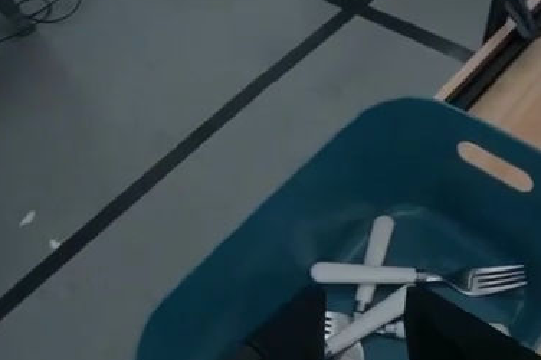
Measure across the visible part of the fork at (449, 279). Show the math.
Physical size ≈ 17.3 cm
Endpoints: (311, 277), (525, 281)
Apparent size = √((525 − 311)² + (281 − 277)²) = 214 px
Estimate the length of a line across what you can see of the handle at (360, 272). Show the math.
Physical size ≈ 8.6 cm
Endpoints: (311, 272), (416, 272)
Apparent size = 416 − 311 = 105 px
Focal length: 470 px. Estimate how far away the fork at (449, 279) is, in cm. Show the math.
Distance from the camera = focal length × physical size / apparent size = 470 × 17.3 / 214 = 38.0 cm
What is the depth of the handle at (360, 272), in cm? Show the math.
Distance from the camera = focal length × physical size / apparent size = 470 × 8.6 / 105 = 38.5 cm
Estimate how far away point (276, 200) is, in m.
0.307
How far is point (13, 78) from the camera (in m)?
2.000
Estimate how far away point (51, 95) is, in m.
1.911
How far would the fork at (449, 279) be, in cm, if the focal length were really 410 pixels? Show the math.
Distance from the camera = focal length × physical size / apparent size = 410 × 17.3 / 214 = 33.1 cm
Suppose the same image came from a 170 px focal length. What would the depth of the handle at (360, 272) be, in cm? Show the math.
Distance from the camera = focal length × physical size / apparent size = 170 × 8.6 / 105 = 13.9 cm
